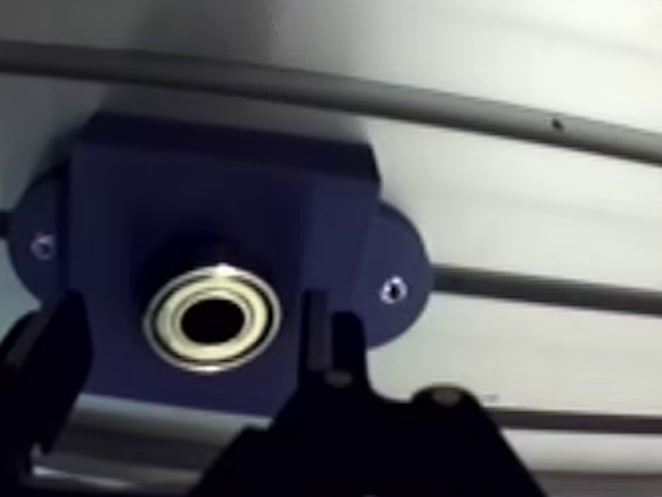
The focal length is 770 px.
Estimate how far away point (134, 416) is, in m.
0.24
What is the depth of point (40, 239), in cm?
19.9
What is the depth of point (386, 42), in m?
0.19
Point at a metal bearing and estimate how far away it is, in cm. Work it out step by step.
Position in the image: (213, 313)
Edges: (153, 348), (272, 289)
Span in the image = sqrt((272 - 153)^2 + (348 - 289)^2) = 133 px
Actual span ≈ 3.4 cm
Distance from the camera = focal length * actual span / span in the image = 770 * 3.4 / 133 = 19.7 cm
